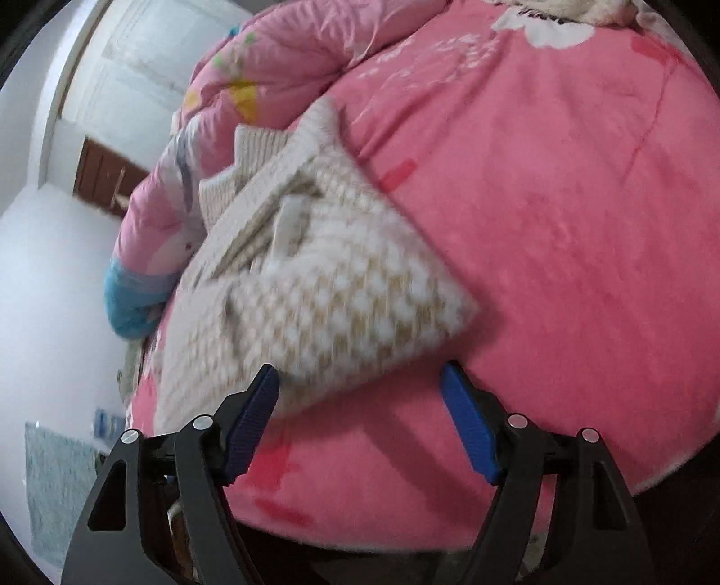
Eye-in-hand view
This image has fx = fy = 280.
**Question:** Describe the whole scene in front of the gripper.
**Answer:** A crumpled cream and tan patterned cloth lies on a bed with a pink cover. A puffy pink bedcover with colourful patches is bunched up behind it, near a pale wall. Two dark gripper fingers with blue inner pads reach in from the bottom of the view.

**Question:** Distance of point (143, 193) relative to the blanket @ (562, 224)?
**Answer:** Measured point to point, the blanket @ (562, 224) and point (143, 193) are 85.8 centimeters apart.

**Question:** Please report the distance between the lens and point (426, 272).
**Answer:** The camera depth at point (426, 272) is 10.7 centimeters.

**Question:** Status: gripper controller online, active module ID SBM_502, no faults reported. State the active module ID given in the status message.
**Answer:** SBM_502

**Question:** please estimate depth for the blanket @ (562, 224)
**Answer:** Along the camera's viewing axis, the blanket @ (562, 224) is 9.0 centimeters out.

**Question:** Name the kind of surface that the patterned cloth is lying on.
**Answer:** A bed with a pink cover

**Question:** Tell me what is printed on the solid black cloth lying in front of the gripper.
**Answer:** The cloth there isn't black; it's cream and tan with a repeating pattern.

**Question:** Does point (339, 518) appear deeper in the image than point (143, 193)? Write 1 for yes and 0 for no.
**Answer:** 0

